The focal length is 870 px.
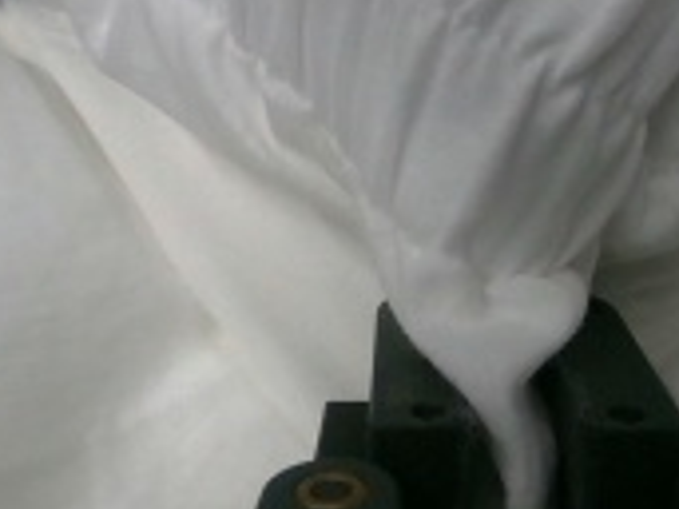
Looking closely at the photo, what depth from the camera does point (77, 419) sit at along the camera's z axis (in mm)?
137

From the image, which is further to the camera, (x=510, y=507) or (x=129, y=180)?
(x=129, y=180)

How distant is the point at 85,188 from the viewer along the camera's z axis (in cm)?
16.1

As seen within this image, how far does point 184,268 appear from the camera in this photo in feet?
0.500

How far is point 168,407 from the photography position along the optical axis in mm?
138

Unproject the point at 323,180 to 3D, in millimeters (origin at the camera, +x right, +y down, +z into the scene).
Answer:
(-2, -10, 116)

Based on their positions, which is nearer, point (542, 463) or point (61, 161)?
point (542, 463)

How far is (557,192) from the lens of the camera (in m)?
0.091

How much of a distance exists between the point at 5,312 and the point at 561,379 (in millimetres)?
96

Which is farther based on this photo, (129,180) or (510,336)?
(129,180)

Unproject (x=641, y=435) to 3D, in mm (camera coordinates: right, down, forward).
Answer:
(26, 16, 73)

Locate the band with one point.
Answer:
(506, 347)

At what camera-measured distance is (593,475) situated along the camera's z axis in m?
0.074

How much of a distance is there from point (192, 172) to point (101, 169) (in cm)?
2.7

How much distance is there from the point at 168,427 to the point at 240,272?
0.027 metres

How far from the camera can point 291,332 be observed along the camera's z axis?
0.427 feet

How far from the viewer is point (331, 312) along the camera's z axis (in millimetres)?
124

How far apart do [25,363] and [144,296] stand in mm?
22
